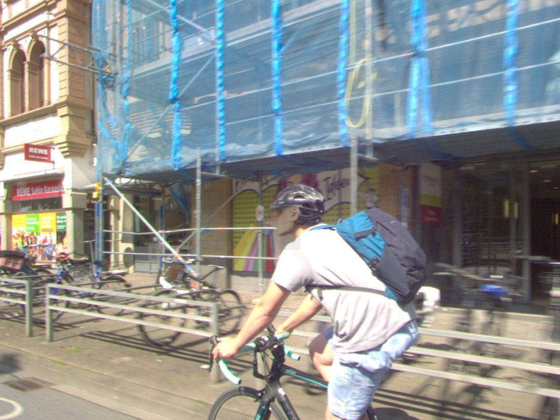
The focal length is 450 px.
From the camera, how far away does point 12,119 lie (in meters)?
17.4

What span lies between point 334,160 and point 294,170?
160cm

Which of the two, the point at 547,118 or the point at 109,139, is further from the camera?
the point at 109,139

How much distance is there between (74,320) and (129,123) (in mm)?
4227

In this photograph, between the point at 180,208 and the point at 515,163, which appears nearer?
the point at 515,163

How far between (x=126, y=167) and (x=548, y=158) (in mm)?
8422

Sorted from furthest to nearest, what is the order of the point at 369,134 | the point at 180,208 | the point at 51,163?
the point at 51,163 > the point at 180,208 > the point at 369,134

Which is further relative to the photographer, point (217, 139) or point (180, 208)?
point (180, 208)

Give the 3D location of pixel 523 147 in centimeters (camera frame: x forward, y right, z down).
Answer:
(598, 345, -86)

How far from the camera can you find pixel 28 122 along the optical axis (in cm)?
1700

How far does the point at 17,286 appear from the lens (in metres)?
8.00

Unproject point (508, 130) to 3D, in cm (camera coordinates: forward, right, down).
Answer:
(511, 276, -93)

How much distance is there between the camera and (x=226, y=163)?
811 cm

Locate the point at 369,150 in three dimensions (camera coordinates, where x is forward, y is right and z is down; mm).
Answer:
(6107, 1248, -791)

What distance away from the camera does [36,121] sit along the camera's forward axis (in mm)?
16636

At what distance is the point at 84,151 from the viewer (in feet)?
49.9

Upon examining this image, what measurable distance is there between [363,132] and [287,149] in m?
1.39

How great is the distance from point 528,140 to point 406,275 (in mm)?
4454

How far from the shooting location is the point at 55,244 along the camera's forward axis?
1616 cm

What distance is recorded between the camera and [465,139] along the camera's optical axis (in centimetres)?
557

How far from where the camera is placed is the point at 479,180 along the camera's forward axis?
10.0m

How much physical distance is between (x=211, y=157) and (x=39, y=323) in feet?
12.1

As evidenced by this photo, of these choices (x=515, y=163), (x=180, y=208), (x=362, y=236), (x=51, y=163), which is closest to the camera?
(x=362, y=236)
